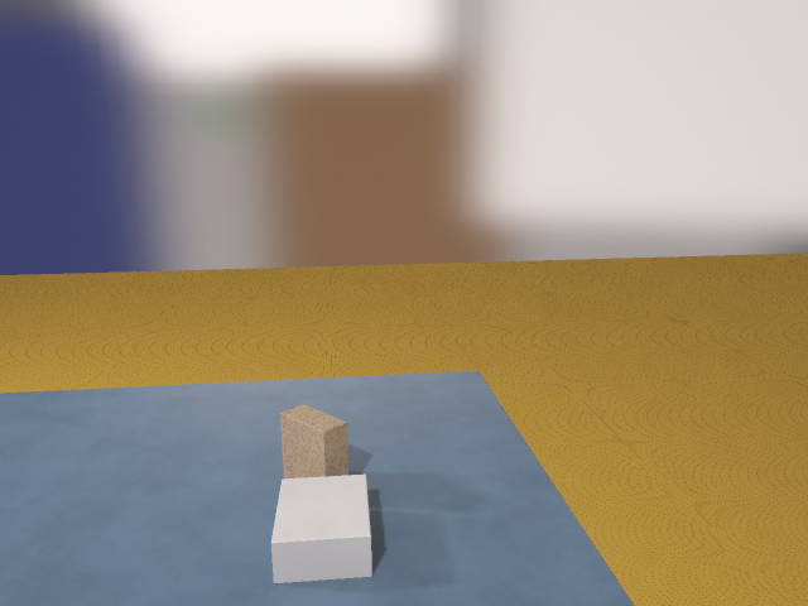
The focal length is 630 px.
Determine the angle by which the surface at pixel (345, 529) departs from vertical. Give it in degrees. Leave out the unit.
90

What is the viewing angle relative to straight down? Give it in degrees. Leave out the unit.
76

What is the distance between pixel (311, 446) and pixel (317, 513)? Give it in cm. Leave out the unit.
8

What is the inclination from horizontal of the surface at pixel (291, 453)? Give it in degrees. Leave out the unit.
90

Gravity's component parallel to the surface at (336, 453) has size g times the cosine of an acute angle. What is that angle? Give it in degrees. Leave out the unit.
0

